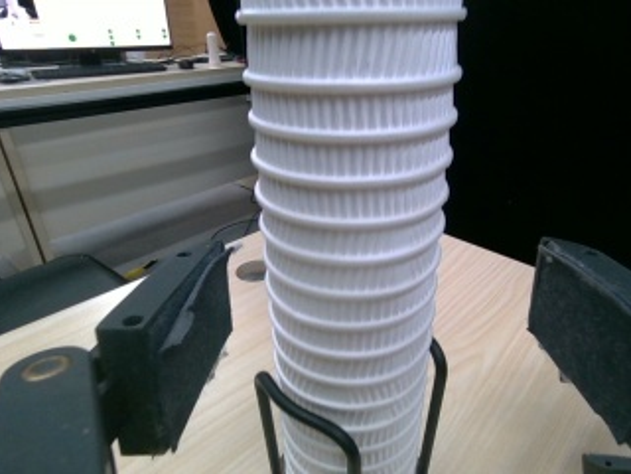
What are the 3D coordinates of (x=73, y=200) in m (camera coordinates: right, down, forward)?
(-0.837, -0.127, 1.531)

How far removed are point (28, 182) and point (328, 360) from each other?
5.115 feet

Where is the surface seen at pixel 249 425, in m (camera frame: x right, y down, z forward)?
(-0.051, 0.148, 0.338)

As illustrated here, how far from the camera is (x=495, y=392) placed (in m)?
0.357

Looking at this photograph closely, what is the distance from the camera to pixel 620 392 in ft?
0.231

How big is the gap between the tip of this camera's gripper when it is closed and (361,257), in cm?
3.8

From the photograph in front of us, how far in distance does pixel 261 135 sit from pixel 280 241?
0.130 feet

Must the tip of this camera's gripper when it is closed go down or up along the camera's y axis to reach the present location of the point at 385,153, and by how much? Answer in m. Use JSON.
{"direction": "up", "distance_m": 0.034}

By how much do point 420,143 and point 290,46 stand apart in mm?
50

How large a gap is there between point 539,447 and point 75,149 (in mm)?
1593

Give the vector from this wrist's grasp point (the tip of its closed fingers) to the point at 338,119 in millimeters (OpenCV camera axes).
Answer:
(-9, -43, 17)

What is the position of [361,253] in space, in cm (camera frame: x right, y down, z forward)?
(1.7, 0.6, 15.1)

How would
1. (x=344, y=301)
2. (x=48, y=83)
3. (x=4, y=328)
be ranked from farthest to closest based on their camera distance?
1. (x=48, y=83)
2. (x=4, y=328)
3. (x=344, y=301)

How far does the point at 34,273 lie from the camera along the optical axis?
956 millimetres

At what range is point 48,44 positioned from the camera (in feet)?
5.078

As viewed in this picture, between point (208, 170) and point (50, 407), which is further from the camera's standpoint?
point (208, 170)

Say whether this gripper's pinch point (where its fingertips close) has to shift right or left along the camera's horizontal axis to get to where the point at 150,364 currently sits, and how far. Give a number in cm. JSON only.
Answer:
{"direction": "left", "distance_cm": 4.2}

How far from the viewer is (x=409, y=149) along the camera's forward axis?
0.137 m

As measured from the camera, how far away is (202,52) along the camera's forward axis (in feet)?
7.032

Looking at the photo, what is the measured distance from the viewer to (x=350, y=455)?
18.6 cm

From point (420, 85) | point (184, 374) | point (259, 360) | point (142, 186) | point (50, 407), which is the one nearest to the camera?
point (50, 407)

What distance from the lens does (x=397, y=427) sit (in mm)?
204

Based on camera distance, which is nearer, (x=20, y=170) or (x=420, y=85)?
(x=420, y=85)

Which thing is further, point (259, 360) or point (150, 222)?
point (150, 222)

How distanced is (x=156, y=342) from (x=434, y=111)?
11.0cm

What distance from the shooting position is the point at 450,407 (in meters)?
0.346

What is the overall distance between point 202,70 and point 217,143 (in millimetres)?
322
